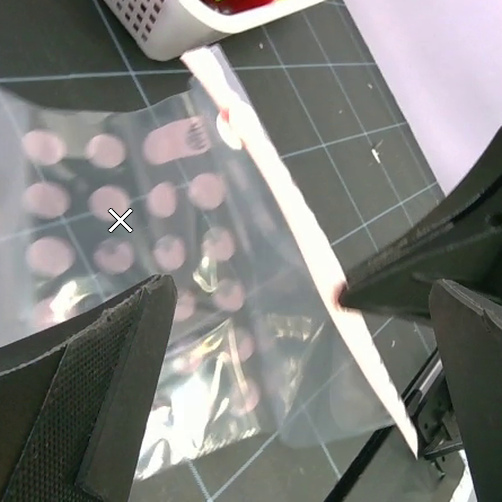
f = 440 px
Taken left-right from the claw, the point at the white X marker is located 14cm to the left.
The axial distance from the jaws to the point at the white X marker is 14cm.
